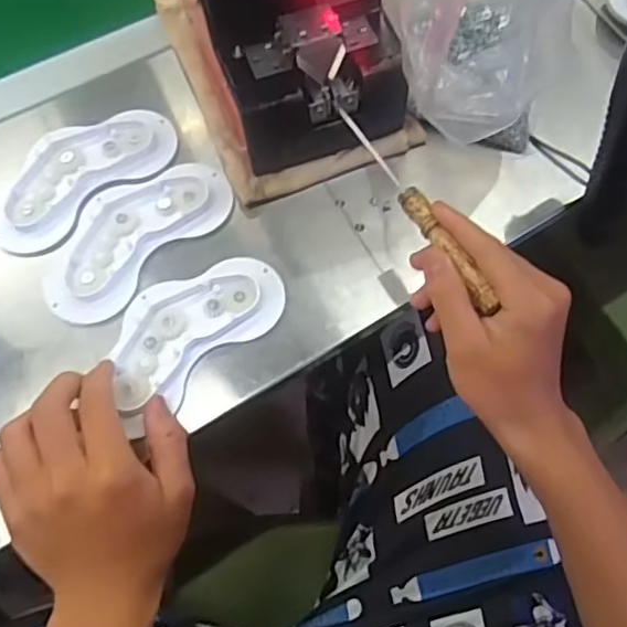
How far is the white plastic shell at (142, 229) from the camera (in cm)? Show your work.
Endpoints: (52, 313), (216, 170)
Real size ~ 15.9 cm
Size in the image = sqrt((216 - 52)**2 + (313 - 170)**2) = 218 px
Focal length ~ 650 px
Depth = focal length * real size / size in the image = 650 * 15.9 / 218 = 47.4 cm
